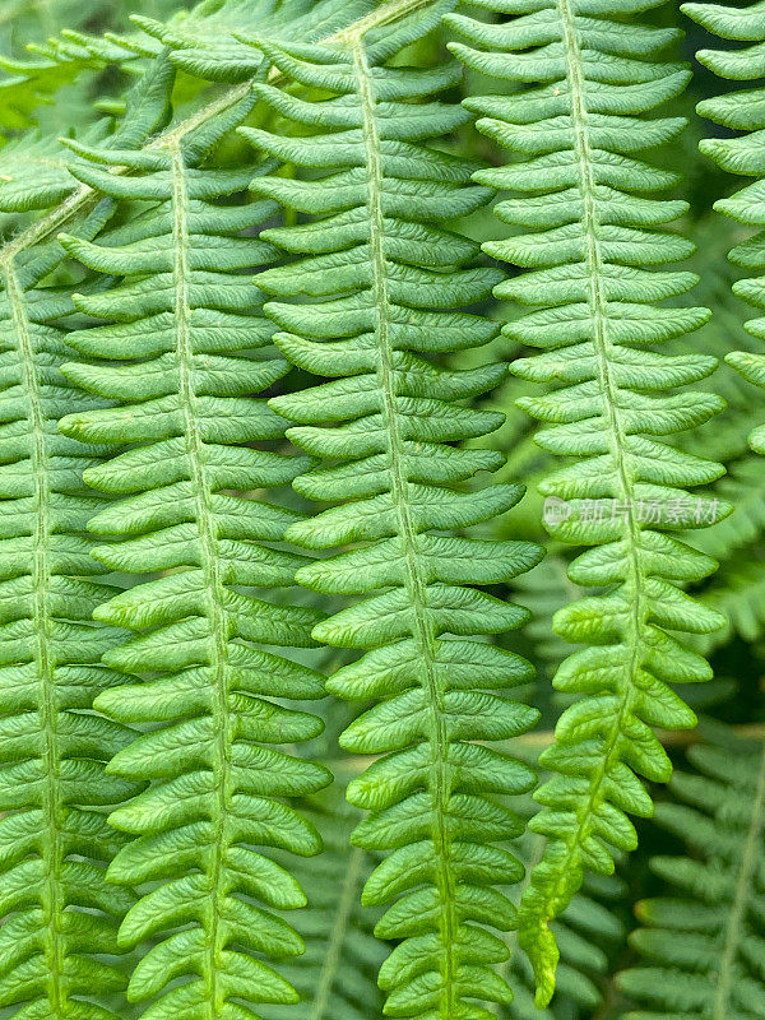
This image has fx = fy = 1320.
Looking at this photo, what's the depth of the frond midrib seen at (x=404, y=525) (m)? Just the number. 0.209
